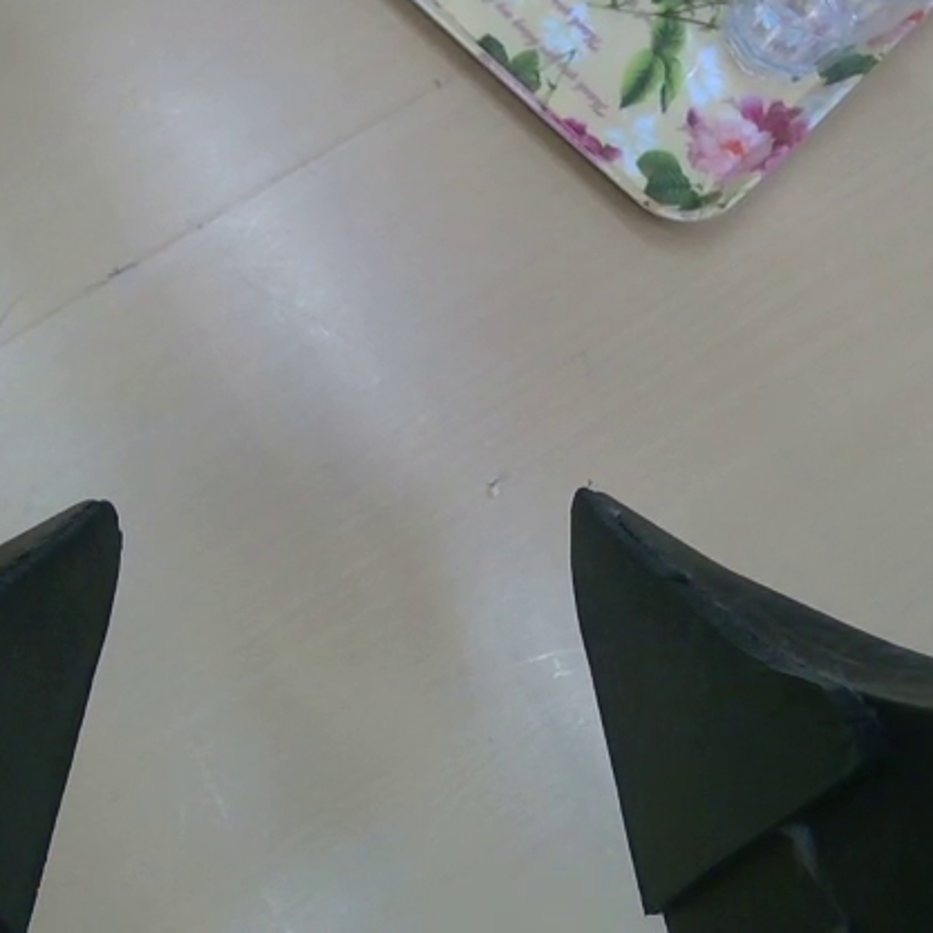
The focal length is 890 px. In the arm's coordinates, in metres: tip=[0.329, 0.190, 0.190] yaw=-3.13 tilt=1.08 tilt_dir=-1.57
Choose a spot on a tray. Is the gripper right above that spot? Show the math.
Tray: at (620, 54)
Going straight down, the gripper lands at: (359, 555)
Gap right in the image ≈ 0.100 m
Gap up in the image ≈ 0.184 m
Image right, in the arm's axes = (cos(yaw), sin(yaw)) = (cos(-3.13), sin(-3.13)) = (-1.000, -0.012)
Image up, in the arm's axes = (-sin(yaw), cos(yaw)) = (0.012, -1.000)
Move = gap right × image right + gap up × image up = 0.100 × (-1.000, -0.012) + 0.184 × (0.012, -1.000) = (-0.098, -0.185) m
Goal = tip + move = (0.329, 0.190) + (-0.098, -0.185) = (0.231, 0.005) m
Length of the move = √((-0.098)² + (-0.185)²) = 0.209 m
Lined up (within 0.02 m)? 0.209 ≥ 0.02, so no
